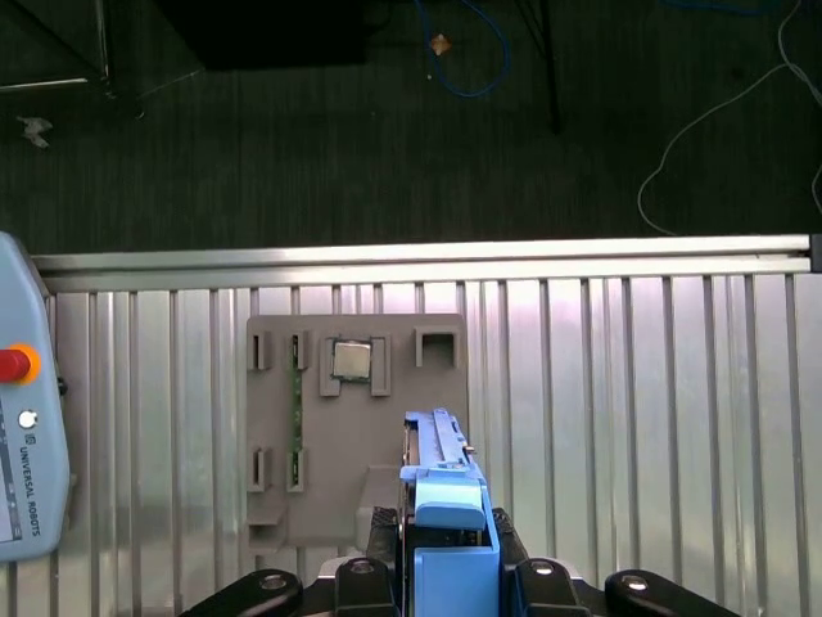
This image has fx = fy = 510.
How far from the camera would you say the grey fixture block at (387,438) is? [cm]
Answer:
47.3cm
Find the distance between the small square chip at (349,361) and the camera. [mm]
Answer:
464mm
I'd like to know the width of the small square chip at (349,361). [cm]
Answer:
3.4cm
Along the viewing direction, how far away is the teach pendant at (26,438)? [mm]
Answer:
445mm
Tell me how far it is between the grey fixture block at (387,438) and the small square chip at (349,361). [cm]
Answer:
8.0cm
